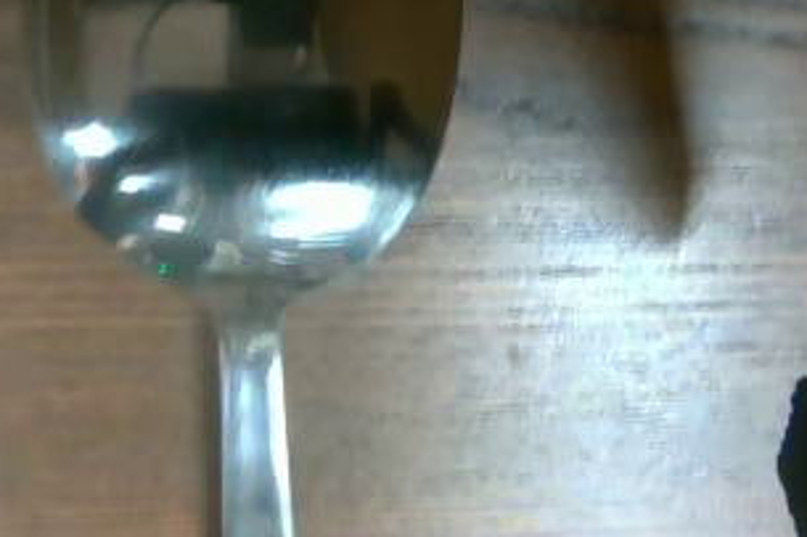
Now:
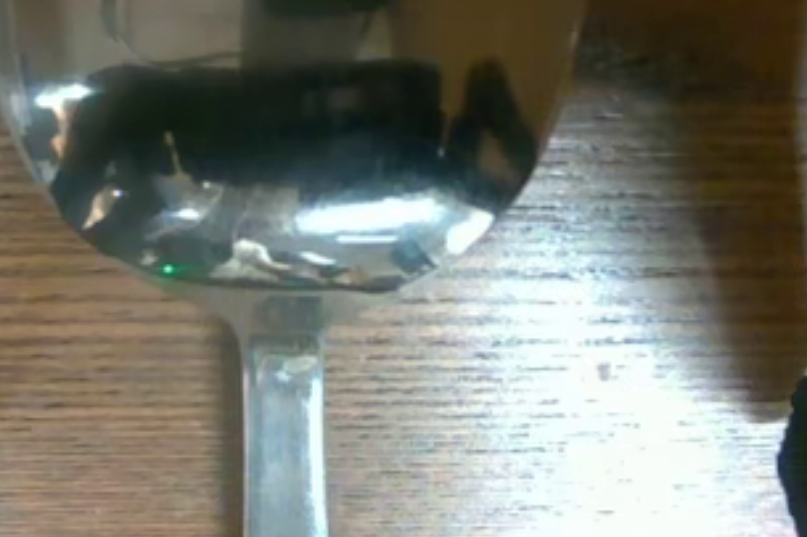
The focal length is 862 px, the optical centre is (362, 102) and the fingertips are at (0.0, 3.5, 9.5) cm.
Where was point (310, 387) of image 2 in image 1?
[273, 362]
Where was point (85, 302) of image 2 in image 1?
[93, 301]
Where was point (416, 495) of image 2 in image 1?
[367, 464]
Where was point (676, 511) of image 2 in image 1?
[584, 474]
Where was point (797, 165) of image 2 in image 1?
[652, 185]
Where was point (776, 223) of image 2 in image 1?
[641, 230]
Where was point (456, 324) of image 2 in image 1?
[392, 315]
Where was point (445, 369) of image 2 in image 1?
[385, 352]
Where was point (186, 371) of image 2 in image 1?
[174, 357]
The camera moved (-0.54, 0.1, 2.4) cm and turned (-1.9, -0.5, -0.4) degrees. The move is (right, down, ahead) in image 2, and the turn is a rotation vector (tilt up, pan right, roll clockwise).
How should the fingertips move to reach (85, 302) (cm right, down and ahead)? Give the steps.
In image 1: (93, 301)
Lens distortion: small
Corrected for the turn = (93, 301) rotated by (1.9, 0.5, 0.4) degrees = (102, 269)
Parallax in y = 269 - 302 = -33 px
Pixels from centre = 269 - 102 = 167 px
Depth = (focal length · move down - pixels from centre · move ahead) / parallax = (862 · 0.1 - 167 · 2.4) / (-33) = (86.2 - 400.8) / (-33) = -314.6 / (-33) = 9.5 cm
Right of the camera = (x - centre x) · depth / focal length = (85 - 362) · 9.5 / 862 = -3.1 cm
Down from the camera = (y - centre y) · depth / focal length = (302 - 102) · 9.5 / 862 = 2.2 cm
From the fingertips = (right, down, depth) - fingertips = (-3.1, 2.2, 9.5) - (0.0, 3.5, 9.5) = (-3.1, -1.3, 0.0) cm
Between the fingers? maybe
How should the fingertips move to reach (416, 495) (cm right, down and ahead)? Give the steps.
In image 1: (367, 464)
Lens distortion: small
Corrected for the turn = (367, 464) rotated by (1.9, 0.5, 0.4) degrees = (372, 431)
Parallax in y = 431 - 495 = -64 px
Pixels from centre = 431 - 102 = 329 px
Depth = (focal length · move down - pixels from centre · move ahead) / parallax = (862 · 0.1 - 329 · 2.4) / (-64) = (86.2 - 789.6) / (-64) = -703.4 / (-64) = 11.0 cm
Right of the camera = (x - centre x) · depth / focal length = (416 - 362) · 11.0 / 862 = 0.7 cm
Down from the camera = (y - centre y) · depth / focal length = (495 - 102) · 11.0 / 862 = 5.0 cm
From the fingertips = (right, down, depth) - fingertips = (0.7, 5.0, 11.0) - (0.0, 3.5, 9.5) = (0.7, 1.5, 1.5) cm
Between the fingers? no
